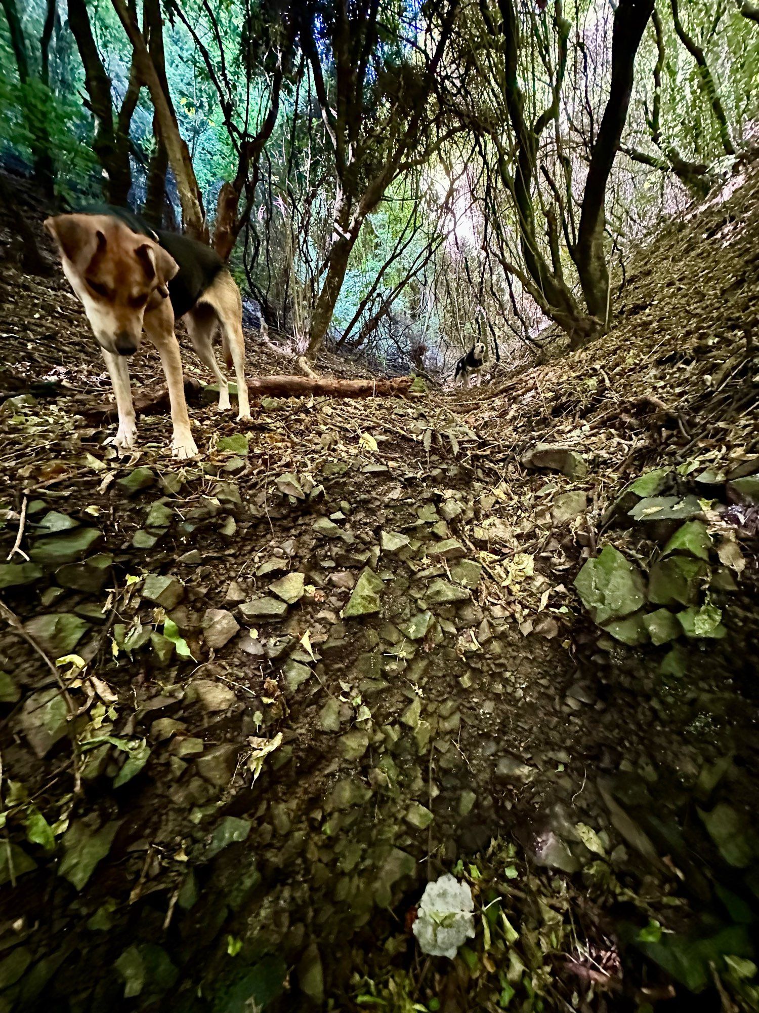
Operator: Could you work out the distance between the flat stone at (555, 460) and the fallen log at (257, 388) (feet)? Just the number.
Robot: 4.1
Operator: I'd like the real length of the flat stone at (555, 460), please. Report lengths in feet. Just the number.
Robot: 0.7
Operator: What's nearer the camera in this picture, the fallen log at (257, 388) or the flat stone at (555, 460)?
Robot: flat stone
